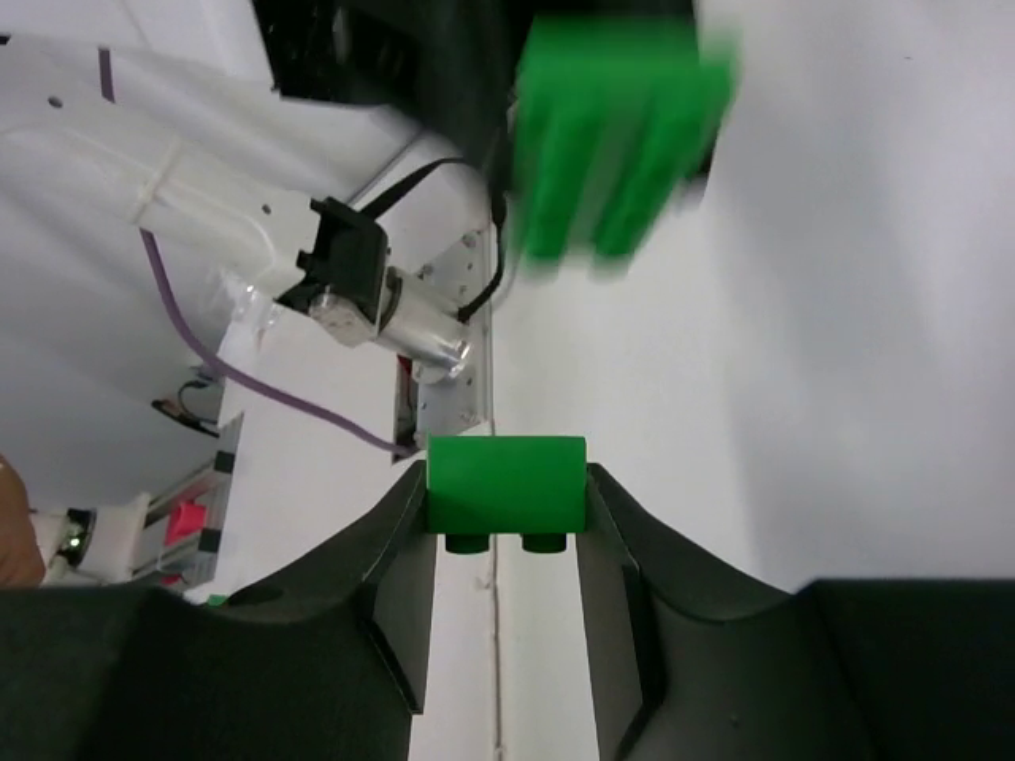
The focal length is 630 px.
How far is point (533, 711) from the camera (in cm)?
37.8
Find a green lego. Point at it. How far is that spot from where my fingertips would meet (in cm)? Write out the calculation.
Where the fingertips would meet: pixel (507, 479), depth ≈ 14.9 cm
Green lego: pixel (622, 102), depth ≈ 8.9 cm
Forward = object depth − fingertip depth = 8.9 − 14.9 = -6.0 cm
Right of the fingertips ≈ 1.8 cm
Down from the fingertips ≈ -6.2 cm
Distance = √(forward² + right² + down²) = √((-6.0)² + 1.8² + (-6.2)²) = 8.8 cm
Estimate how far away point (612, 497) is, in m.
0.117
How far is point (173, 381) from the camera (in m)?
1.391
